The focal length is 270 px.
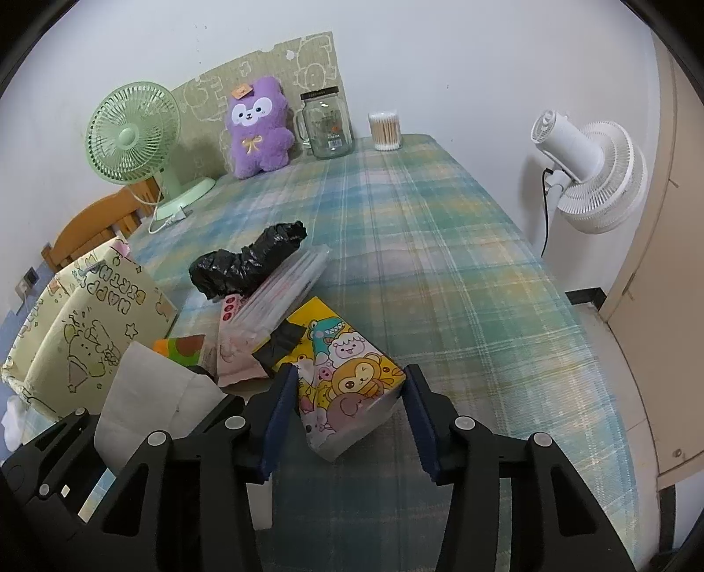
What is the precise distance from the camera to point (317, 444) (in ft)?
0.35

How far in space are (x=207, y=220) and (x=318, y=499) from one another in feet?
1.36

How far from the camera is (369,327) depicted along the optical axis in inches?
6.93

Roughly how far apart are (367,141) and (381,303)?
46.7cm

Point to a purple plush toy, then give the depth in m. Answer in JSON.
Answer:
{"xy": [260, 128], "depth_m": 0.427}

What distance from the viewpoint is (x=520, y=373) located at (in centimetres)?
13.1

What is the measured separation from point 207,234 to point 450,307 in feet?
1.09

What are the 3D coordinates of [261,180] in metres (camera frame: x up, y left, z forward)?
(0.231, 0.166, 0.453)

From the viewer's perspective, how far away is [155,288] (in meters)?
0.20

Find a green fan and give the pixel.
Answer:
(137, 137)

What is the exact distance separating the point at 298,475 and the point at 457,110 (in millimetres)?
684

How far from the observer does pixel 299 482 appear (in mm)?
115

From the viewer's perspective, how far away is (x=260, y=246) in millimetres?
194

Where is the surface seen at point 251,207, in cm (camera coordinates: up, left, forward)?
(14.3, 14.7, 36.7)

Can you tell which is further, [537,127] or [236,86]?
[236,86]

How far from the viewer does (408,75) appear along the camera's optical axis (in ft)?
1.36

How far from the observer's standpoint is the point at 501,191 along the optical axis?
0.60m

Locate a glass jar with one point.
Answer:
[328, 126]

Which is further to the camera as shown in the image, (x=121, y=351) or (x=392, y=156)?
(x=392, y=156)

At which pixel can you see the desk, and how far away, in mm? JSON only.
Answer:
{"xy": [440, 247], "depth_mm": 220}

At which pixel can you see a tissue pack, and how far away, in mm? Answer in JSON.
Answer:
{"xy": [348, 374], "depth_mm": 115}

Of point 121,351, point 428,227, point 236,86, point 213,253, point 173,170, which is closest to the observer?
point 121,351
